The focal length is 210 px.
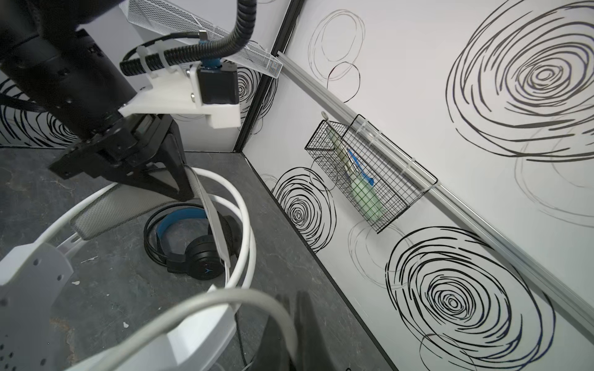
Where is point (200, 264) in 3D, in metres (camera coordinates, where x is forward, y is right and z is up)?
(0.443, -0.192, -0.160)

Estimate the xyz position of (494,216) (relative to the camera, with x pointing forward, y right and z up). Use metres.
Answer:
(0.447, 0.442, -0.066)

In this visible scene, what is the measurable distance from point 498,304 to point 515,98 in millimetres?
412

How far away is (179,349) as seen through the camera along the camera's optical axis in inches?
4.49

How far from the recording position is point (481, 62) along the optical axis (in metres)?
0.442

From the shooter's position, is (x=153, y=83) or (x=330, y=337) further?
(x=330, y=337)

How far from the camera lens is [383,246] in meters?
0.619

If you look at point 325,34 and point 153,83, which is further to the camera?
point 325,34

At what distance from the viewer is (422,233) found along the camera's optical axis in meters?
0.548

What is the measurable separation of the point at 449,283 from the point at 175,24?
922 millimetres

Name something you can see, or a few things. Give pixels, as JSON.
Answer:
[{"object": "white cable", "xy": [225, 294]}]

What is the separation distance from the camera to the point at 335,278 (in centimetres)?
72.9

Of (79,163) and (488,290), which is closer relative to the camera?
(79,163)

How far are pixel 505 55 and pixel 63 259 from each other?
29.00 inches

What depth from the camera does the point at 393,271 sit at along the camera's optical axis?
23.74 inches

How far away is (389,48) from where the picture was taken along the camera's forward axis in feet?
1.835

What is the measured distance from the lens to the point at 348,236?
2.270 feet

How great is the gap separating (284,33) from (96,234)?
0.807 meters
